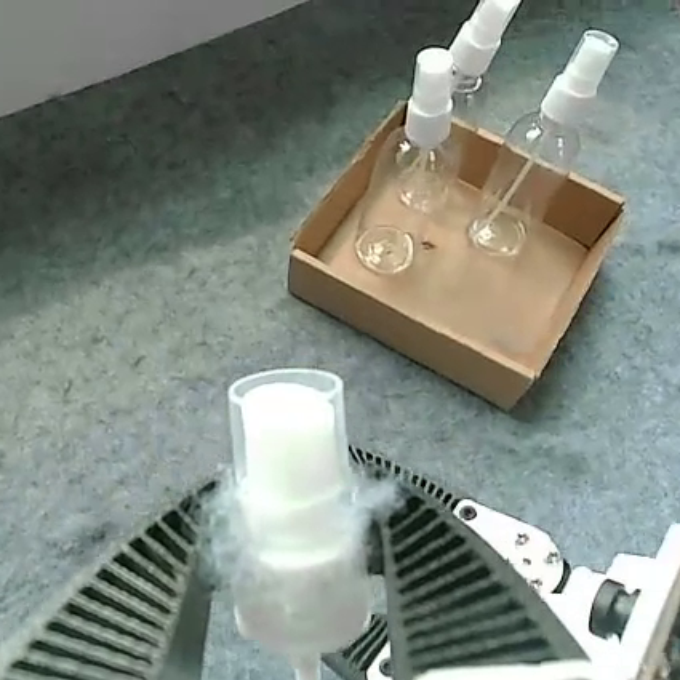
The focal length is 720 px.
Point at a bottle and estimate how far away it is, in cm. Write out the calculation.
Pixel: (535, 160)
Edges: (488, 252), (599, 30)
Span in pixels = √((599 − 488)² + (252 − 30)²) = 248 px
Real span ≈ 14.6 cm
Depth = focal length × real span / span in pixels = 720 × 14.6 / 248 = 42.4 cm
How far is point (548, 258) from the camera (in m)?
0.473
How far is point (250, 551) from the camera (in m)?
0.109
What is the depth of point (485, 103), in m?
0.538
